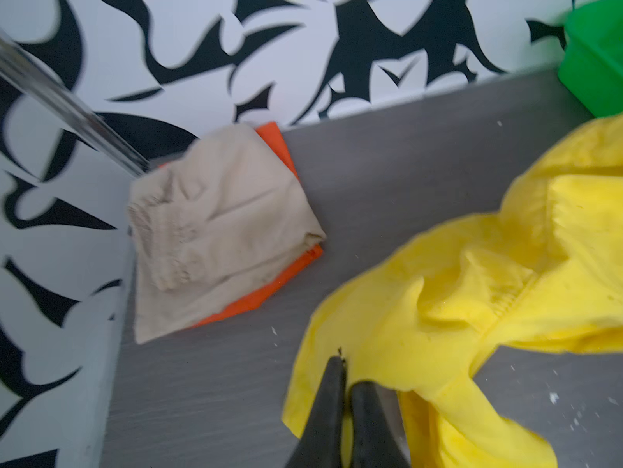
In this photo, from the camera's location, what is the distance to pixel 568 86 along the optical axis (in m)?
0.44

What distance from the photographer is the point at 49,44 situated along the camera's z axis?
435 millimetres

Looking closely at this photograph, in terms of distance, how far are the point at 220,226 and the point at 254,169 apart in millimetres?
111

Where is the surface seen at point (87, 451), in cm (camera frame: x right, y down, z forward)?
(-30.5, 27.9, 41.4)

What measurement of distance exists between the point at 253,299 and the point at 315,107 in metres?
0.39

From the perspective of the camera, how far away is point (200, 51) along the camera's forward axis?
45.7 centimetres

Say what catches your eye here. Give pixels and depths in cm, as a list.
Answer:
- beige shorts [211, 226]: 40.8 cm
- orange shorts [268, 289]: 41.4 cm

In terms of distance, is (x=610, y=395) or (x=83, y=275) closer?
(x=610, y=395)

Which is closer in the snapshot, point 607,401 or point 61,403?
point 607,401

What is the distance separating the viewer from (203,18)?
0.42 meters

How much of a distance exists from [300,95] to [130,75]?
0.29 meters

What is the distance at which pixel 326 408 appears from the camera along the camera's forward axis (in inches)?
2.73

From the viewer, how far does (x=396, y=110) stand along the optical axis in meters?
0.52

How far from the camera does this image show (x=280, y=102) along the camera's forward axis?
0.55 meters

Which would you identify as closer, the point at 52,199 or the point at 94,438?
the point at 94,438

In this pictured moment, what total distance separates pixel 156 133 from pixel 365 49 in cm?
45.5

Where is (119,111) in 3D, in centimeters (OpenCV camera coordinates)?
(-35.9, -21.7, 53.7)

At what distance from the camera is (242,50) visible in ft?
1.51
